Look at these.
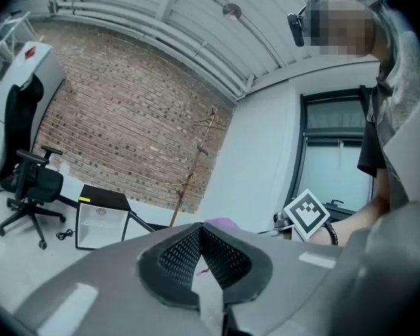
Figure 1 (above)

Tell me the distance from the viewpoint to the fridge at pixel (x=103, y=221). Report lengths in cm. about 69.4cm
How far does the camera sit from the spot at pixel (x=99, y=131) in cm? about 92.7cm
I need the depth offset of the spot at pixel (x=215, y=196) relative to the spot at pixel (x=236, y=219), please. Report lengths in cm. about 39.1cm
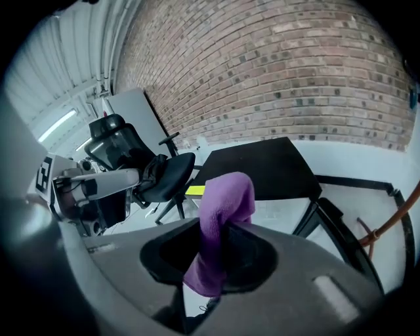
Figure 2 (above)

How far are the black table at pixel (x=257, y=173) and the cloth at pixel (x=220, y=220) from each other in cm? about 25.8cm
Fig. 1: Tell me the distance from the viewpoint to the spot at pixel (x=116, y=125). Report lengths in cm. about 102.8cm
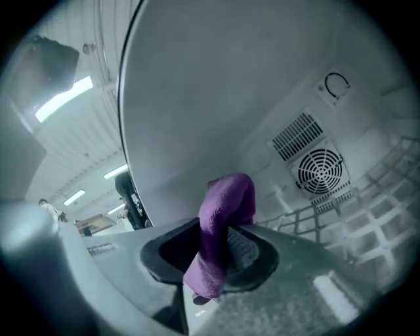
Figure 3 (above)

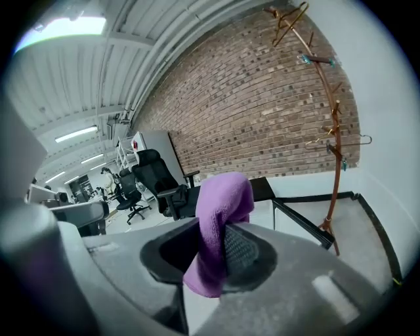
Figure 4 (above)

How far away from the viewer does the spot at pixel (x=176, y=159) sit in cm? about 180.7cm
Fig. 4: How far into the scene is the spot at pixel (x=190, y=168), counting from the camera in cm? about 178.5cm
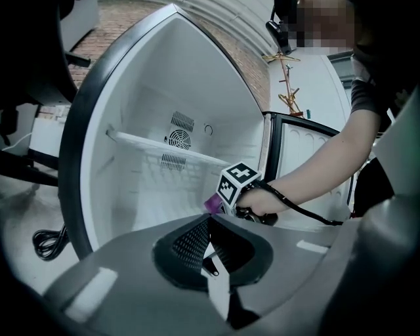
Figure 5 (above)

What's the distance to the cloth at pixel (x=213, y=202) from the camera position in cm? about 34.9cm
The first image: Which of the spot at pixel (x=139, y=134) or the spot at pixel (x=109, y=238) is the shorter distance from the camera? the spot at pixel (x=109, y=238)
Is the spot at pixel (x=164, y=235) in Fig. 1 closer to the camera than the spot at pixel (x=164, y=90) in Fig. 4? yes
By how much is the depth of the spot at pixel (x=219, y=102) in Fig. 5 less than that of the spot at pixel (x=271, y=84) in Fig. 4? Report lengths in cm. 42.6cm
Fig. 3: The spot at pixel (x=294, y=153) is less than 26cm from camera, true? yes
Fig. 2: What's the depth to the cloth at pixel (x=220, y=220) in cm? about 8.7cm
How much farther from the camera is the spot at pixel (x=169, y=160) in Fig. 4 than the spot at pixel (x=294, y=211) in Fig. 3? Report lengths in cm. 153.0cm
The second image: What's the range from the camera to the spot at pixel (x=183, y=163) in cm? about 74.4cm
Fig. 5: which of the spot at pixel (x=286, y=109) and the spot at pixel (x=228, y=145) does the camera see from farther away the spot at pixel (x=286, y=109)
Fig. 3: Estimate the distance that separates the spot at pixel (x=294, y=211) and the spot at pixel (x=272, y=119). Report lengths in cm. about 18.3cm
